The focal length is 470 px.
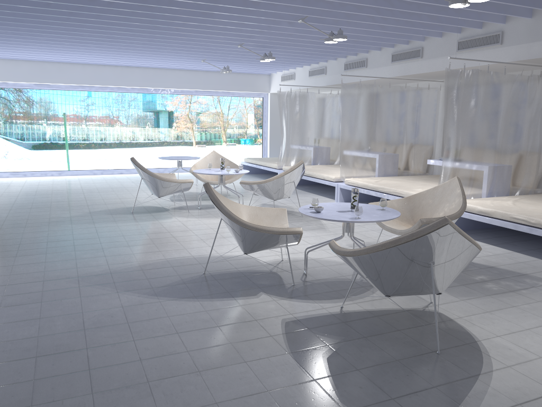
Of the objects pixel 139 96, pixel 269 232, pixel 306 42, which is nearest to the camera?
pixel 269 232

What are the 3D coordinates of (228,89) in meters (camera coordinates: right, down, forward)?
(-1.04, -2.83, 11.63)

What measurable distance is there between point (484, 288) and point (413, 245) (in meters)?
1.44

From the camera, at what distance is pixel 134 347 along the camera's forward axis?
2.59 metres

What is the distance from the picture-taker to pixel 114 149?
12.4 meters

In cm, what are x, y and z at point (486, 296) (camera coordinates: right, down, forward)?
(158, 68, 345)

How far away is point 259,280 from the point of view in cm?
373

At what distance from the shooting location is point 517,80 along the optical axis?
567 centimetres

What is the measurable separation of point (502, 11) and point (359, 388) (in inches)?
186

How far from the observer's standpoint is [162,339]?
8.85 feet

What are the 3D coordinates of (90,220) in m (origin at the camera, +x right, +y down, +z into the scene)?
(-2.26, 0.22, 5.87)

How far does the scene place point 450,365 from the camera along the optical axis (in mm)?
2444

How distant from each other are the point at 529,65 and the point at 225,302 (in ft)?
17.0

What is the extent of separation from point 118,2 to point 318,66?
535 centimetres

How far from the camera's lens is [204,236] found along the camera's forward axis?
516cm

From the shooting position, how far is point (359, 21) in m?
5.69

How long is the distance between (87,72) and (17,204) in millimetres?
4403

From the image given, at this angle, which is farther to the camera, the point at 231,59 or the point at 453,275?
the point at 231,59

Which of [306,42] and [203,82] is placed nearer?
[306,42]

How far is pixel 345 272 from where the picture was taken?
3.97 metres

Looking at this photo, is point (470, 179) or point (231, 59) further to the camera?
point (231, 59)

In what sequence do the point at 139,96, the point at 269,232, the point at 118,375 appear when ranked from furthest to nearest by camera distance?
the point at 139,96, the point at 269,232, the point at 118,375

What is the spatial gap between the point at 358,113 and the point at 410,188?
1.78m
